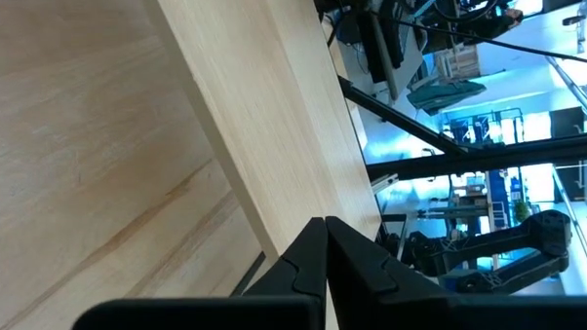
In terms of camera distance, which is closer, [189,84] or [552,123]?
[189,84]

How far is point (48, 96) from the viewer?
0.786 feet

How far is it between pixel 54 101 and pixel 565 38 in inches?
186.79

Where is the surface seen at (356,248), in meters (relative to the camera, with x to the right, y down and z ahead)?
(0.016, 0.021, 0.078)

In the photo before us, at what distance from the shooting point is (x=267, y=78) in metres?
0.26

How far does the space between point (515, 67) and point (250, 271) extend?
4422mm

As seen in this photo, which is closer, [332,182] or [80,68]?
[80,68]

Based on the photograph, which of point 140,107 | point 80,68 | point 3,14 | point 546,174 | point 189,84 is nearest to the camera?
point 189,84

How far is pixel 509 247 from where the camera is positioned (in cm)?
70.6

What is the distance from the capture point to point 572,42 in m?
3.47

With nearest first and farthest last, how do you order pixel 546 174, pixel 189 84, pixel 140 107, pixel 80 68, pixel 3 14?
pixel 189 84 < pixel 3 14 < pixel 80 68 < pixel 140 107 < pixel 546 174

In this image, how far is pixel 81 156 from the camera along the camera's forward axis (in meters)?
0.25

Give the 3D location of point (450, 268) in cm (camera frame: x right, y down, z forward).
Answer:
(36.7, 24.1, 72.8)

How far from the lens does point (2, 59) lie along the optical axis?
0.22 m

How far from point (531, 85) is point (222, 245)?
4.52 metres

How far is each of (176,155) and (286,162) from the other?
0.13 meters

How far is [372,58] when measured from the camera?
0.86 m

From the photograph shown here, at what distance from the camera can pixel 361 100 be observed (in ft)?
2.04

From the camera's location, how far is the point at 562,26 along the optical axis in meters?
3.48

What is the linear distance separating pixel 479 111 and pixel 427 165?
401.1 cm

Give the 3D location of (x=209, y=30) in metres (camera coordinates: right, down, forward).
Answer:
(-0.054, -0.086, 0.202)

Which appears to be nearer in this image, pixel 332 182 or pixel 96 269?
pixel 96 269

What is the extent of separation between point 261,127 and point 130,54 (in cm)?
16.3
